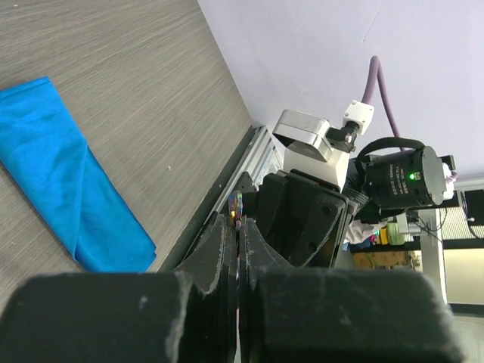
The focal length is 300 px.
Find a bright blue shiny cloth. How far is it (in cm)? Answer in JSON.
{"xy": [46, 154], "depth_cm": 31.6}
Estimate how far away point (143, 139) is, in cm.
47.0
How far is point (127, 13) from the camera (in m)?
0.479
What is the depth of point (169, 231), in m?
0.486
